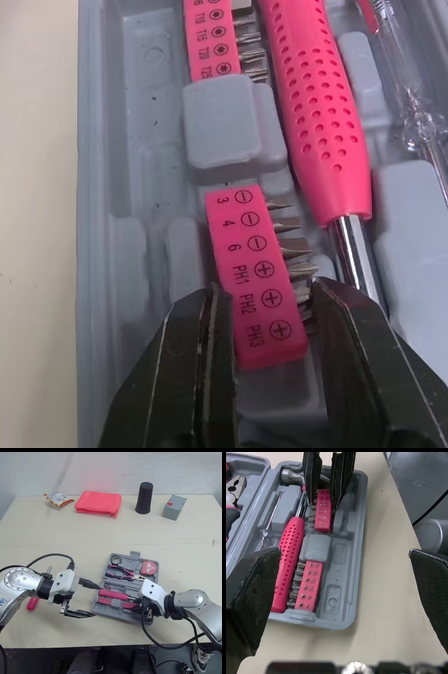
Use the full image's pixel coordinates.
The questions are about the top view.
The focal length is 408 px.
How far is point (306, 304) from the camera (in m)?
0.100
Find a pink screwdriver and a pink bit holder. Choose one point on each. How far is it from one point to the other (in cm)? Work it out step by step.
Pink screwdriver: pixel (318, 114), depth ≈ 11.7 cm
Pink bit holder: pixel (245, 259), depth ≈ 10.1 cm
Gap across the image ≈ 4.7 cm
Depth gap = 11.7 - 10.1 = 1.6 cm
Distance = √(gap across the image² + depth gap²) = √(4.7² + 1.6²) = 5.0 cm
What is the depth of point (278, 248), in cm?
10.2
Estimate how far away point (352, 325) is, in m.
0.074
